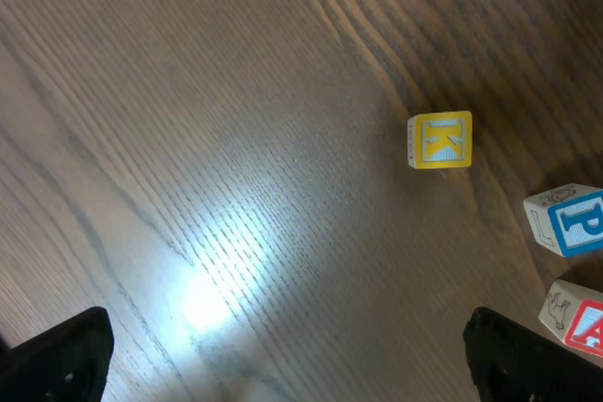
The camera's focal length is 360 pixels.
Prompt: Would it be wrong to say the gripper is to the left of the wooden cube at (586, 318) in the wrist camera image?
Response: no

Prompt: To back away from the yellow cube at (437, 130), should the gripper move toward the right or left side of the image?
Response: left

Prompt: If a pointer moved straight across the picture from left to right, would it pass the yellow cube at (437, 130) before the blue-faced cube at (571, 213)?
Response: yes

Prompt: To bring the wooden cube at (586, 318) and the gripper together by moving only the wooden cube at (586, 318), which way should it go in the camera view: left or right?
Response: left

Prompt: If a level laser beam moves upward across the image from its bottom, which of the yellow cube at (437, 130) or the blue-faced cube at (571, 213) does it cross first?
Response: the blue-faced cube

